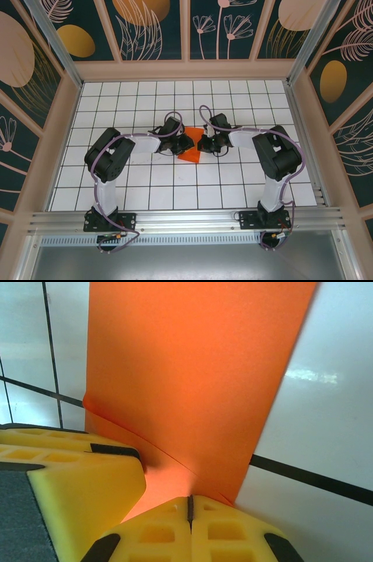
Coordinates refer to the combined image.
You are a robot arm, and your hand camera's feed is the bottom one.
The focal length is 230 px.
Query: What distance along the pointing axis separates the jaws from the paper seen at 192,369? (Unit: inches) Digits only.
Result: 0.5
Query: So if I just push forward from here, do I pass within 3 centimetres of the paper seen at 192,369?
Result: no
